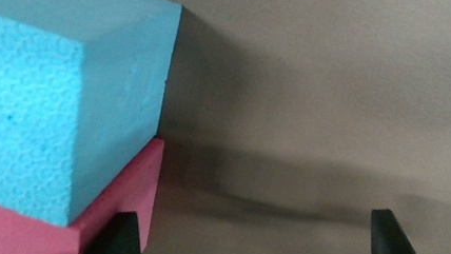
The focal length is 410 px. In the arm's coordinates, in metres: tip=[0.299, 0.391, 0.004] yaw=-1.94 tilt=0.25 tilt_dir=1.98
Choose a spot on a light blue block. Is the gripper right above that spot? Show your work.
Light blue block: at (56, 52)
Spot straight below the gripper: (261, 200)
Gap right in the picture ≈ -0.035 m
Gap up in the picture ≈ 0.081 m
Picture right, in the arm's axes = (cos(yaw), sin(yaw)) = (cos(-1.94), sin(-1.94)) = (-0.361, -0.933)
Picture up, in the arm's axes = (-sin(yaw), cos(yaw)) = (0.933, -0.361)
Move = gap right × picture right + gap up × picture up = -0.035 × (-0.361, -0.933) + 0.081 × (0.933, -0.361) = (0.088, 0.003) m
Target = tip + move = (0.299, 0.391) + (0.088, 0.003) = (0.387, 0.394) m
Distance to move = √(0.088² + 0.003²) = 0.088 m
Lined up (within 0.02 m)? 0.088 ≥ 0.02, so no
